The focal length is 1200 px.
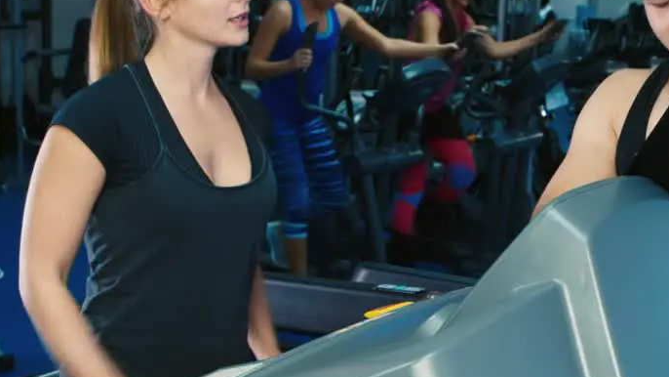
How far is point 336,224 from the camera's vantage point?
6.02 meters

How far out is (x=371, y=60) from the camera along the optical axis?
8.11 m

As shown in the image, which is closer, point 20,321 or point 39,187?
point 39,187

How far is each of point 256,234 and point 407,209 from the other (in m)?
4.19

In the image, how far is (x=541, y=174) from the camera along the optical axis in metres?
7.04

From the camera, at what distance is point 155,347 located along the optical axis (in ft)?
5.55

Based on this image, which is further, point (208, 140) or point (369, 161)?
point (369, 161)

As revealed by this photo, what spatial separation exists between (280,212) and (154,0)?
3.36m

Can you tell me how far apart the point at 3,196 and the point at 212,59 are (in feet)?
20.3

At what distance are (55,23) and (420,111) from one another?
5.64m

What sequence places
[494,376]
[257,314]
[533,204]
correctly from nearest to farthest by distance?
[494,376], [257,314], [533,204]

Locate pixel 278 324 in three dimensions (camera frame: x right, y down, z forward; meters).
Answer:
(-0.11, 0.27, 2.35)

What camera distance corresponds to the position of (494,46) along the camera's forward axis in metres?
5.58

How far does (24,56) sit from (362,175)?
3.47 meters

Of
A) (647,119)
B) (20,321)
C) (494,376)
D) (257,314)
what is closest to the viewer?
(494,376)

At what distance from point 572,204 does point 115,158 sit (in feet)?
2.87

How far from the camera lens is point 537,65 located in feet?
19.0

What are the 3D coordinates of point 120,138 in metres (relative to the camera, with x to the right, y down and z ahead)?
(-0.29, -0.07, 1.63)

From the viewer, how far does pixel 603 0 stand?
7.16 m

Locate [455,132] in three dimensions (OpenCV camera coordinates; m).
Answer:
(0.60, -0.28, 5.90)

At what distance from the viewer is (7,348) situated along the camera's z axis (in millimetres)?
4627

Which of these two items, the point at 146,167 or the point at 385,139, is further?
the point at 385,139

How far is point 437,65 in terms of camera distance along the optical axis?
5.24 m
